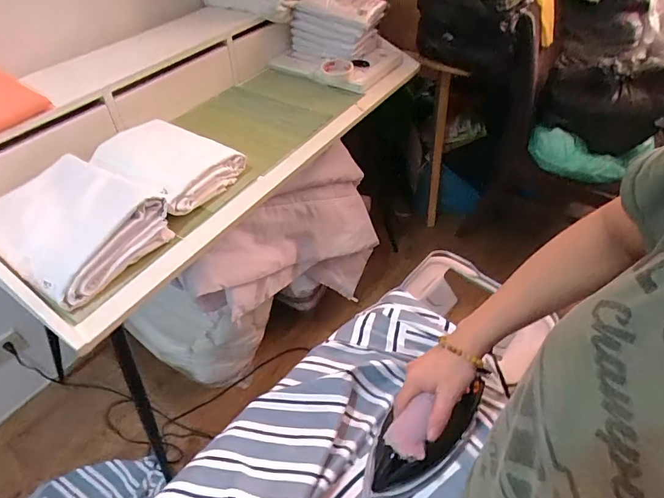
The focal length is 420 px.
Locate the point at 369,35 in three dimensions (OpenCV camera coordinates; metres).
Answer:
(0.103, -0.595, 1.171)

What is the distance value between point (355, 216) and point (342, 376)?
2.582 feet

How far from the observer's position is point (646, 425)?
216 millimetres

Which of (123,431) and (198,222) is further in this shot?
(123,431)

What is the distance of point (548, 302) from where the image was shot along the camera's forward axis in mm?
472

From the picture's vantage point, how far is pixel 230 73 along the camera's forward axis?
115.2 cm

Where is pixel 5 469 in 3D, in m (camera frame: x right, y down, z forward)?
(-0.906, 0.609, 1.115)

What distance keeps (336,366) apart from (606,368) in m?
0.441

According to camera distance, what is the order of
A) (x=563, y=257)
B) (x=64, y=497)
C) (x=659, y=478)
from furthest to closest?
(x=64, y=497) → (x=563, y=257) → (x=659, y=478)

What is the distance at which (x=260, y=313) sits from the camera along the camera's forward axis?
4.192 ft

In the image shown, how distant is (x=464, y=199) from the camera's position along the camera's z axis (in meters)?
1.881

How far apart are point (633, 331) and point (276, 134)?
3.172ft

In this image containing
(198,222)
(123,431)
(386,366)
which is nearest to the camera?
(386,366)

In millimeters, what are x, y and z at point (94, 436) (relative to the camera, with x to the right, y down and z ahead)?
(-709, 559, 1215)

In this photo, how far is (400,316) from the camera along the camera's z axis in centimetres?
70.7

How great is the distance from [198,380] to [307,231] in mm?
586

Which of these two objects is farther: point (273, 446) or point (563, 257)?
point (273, 446)

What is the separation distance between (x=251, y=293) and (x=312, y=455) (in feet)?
1.924

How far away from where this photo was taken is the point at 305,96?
1136 mm

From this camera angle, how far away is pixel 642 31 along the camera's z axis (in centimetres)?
142.0

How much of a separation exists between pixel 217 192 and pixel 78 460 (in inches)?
37.39

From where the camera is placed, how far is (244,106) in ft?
3.556

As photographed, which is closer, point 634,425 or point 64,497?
point 634,425
